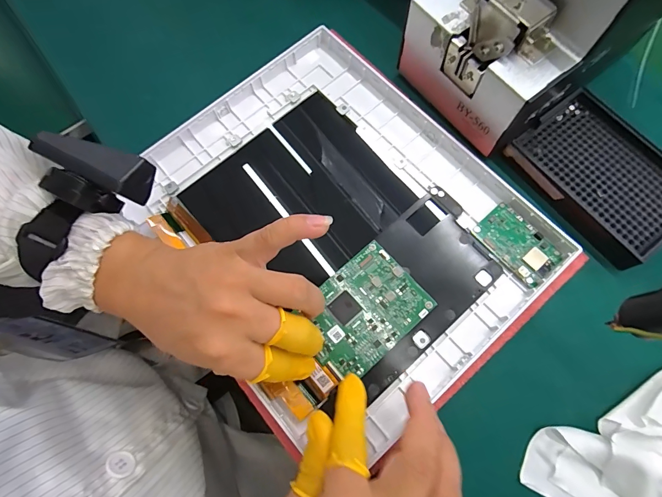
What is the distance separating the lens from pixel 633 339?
28.3 centimetres

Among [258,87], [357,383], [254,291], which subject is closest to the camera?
[254,291]

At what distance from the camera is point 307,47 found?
1.155ft

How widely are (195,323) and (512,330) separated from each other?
230 millimetres

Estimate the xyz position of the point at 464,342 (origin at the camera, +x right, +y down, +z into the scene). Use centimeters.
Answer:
(10.1, 7.2, 27.4)

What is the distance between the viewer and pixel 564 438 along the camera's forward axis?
0.255 m

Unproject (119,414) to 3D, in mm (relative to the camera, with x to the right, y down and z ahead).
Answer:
(-168, 131, 286)

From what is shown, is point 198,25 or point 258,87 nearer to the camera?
point 258,87

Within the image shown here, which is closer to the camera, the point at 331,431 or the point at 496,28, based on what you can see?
the point at 331,431

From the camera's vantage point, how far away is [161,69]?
0.760 m

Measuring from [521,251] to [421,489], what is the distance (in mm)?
191

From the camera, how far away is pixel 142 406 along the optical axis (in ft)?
0.990

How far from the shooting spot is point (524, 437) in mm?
261

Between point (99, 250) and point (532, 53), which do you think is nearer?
point (99, 250)

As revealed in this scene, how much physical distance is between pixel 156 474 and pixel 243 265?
0.628 ft

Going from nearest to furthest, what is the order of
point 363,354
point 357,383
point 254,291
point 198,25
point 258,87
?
point 254,291, point 357,383, point 363,354, point 258,87, point 198,25

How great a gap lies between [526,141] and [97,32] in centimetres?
78.1

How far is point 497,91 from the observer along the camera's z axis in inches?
10.56

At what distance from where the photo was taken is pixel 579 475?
253mm

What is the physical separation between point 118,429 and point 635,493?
36.9 cm

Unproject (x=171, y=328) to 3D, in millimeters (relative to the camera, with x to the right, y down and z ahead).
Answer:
(-91, 46, 207)

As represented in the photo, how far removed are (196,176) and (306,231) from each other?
16.1 centimetres

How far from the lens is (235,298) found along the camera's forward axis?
0.205 meters
